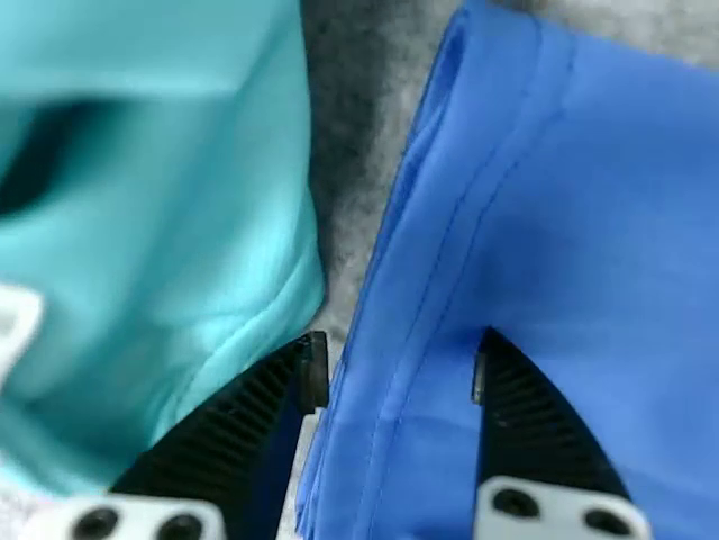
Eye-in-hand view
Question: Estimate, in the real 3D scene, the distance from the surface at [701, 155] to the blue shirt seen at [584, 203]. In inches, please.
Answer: 0.9 inches

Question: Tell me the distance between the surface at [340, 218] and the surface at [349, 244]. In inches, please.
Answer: 0.3 inches

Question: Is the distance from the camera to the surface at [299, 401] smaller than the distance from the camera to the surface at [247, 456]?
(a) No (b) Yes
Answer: a

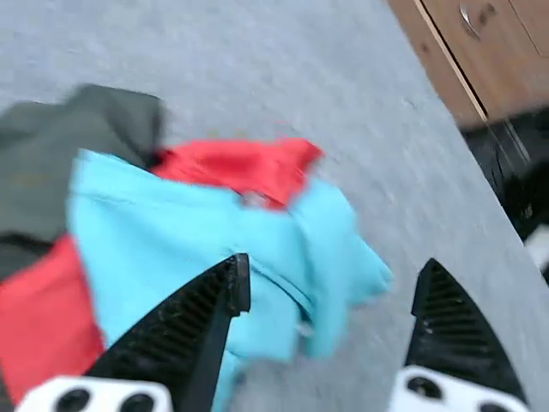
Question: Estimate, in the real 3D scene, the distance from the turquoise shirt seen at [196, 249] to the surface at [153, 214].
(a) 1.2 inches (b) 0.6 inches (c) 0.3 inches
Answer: a

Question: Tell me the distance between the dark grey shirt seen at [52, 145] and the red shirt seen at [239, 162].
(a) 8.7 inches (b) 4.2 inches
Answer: b

